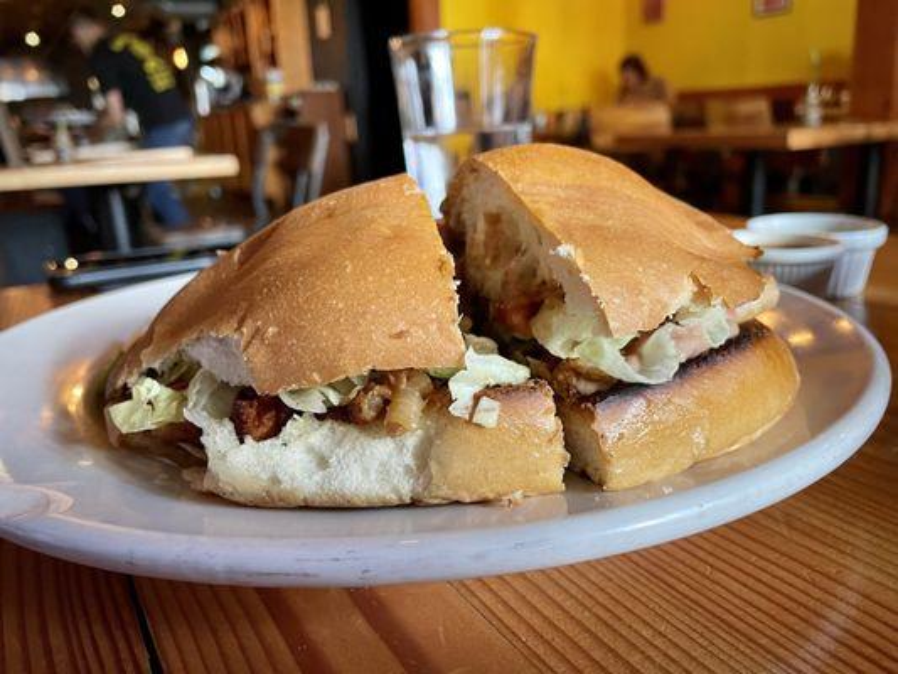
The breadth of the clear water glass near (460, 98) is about 85 mm.
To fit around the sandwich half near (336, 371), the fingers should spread 106 mm.
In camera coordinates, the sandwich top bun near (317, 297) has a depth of 287 mm.
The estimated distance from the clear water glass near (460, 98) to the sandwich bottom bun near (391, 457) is 349 mm.
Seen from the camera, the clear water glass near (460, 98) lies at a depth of 595 mm.
